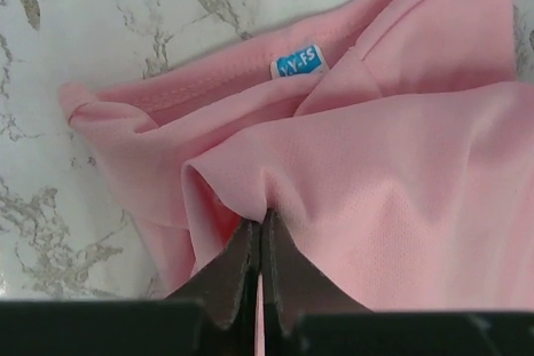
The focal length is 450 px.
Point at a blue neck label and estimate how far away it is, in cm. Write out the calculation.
Position in the image: (297, 63)
Edges: (270, 65), (324, 57)
Size in the image = √((324 − 270)² + (65 − 57)²) = 55 px
True size ≈ 2.4 cm
Distance from the camera = focal length × true size ÷ size in the image = 450 × 2.4 ÷ 55 = 19.6 cm
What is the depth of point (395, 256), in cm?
17.0
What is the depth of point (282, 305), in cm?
7.6
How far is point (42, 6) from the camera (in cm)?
14.7
